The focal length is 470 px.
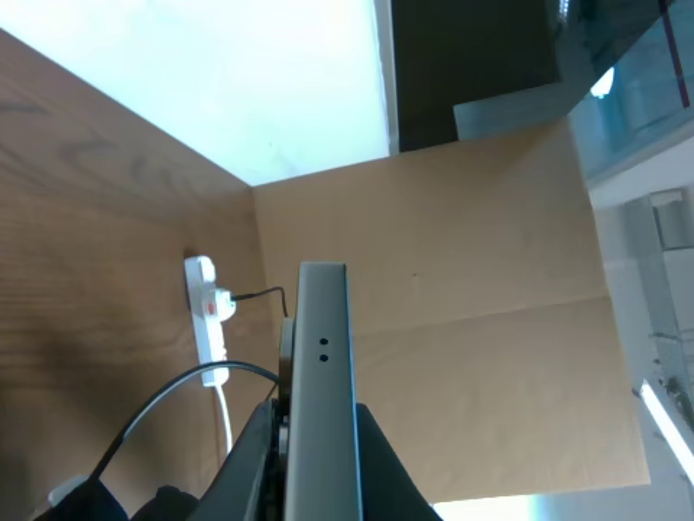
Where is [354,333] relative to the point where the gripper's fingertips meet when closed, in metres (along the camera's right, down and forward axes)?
(0.023, 0.140, 1.027)

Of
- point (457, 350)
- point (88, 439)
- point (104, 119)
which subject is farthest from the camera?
point (457, 350)

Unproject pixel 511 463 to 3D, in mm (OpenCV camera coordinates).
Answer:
(363, 451, 1053)

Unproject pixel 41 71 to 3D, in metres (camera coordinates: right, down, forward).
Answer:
(-0.328, -0.202, 0.486)

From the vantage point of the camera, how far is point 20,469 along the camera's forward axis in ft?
1.229

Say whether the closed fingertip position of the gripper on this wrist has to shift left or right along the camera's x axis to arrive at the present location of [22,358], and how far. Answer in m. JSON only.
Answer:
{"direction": "left", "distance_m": 0.280}

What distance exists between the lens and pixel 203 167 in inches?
35.56

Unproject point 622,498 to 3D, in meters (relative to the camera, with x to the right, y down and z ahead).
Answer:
(1.838, 1.592, 3.185)

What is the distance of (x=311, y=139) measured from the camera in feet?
3.048

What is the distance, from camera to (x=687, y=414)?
10.222 feet

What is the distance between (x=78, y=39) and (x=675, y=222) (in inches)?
146.20

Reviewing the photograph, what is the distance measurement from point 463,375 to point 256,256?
1.840 feet

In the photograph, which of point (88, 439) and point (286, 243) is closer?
point (88, 439)

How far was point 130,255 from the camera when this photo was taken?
0.599 m

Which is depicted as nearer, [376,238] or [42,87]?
[42,87]

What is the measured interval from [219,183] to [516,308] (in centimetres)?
71.7

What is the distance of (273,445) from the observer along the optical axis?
7.6 cm

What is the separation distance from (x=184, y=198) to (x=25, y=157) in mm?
355

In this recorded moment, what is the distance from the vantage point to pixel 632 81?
108.09 inches

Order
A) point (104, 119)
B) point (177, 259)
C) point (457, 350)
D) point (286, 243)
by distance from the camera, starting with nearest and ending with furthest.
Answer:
point (104, 119) → point (177, 259) → point (457, 350) → point (286, 243)

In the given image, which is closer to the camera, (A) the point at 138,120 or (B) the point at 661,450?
(A) the point at 138,120

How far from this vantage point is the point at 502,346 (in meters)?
1.079

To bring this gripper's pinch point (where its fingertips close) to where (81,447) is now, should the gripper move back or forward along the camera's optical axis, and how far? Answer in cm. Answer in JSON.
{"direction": "forward", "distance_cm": 35.5}

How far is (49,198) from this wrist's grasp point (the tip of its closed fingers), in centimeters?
48.7

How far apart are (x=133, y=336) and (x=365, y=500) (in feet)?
1.902

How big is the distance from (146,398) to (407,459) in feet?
2.265

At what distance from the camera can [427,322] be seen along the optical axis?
1104 millimetres
